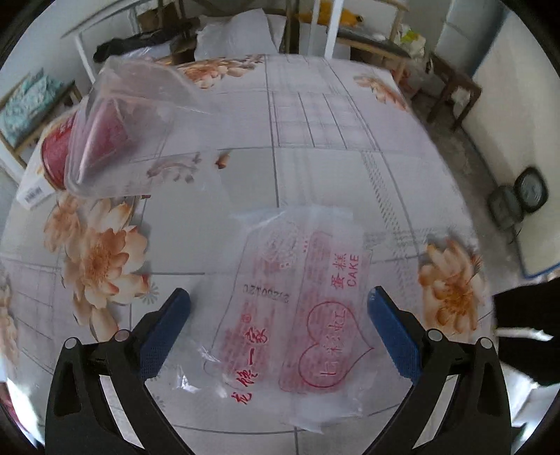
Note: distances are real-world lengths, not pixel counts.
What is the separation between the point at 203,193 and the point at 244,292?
76 millimetres

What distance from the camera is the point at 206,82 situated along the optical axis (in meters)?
0.216

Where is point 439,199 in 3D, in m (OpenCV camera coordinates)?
(0.147, -0.029, 0.154)

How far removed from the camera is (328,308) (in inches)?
4.44

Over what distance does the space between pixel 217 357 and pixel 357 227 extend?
0.388ft

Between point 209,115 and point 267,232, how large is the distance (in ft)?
0.456

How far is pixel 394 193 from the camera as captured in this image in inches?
6.03

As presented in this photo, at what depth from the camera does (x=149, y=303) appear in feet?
0.365

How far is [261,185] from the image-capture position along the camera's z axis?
0.149m

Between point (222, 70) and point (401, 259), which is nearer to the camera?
point (401, 259)

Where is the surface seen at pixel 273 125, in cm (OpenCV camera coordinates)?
(-0.4, -9.5, 17.9)

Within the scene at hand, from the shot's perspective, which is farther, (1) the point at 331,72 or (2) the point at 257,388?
(1) the point at 331,72

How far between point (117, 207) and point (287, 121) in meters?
0.167

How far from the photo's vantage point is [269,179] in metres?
0.152

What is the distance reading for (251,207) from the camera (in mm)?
142

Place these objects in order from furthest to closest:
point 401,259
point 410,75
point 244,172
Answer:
1. point 410,75
2. point 244,172
3. point 401,259

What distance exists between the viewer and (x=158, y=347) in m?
0.069
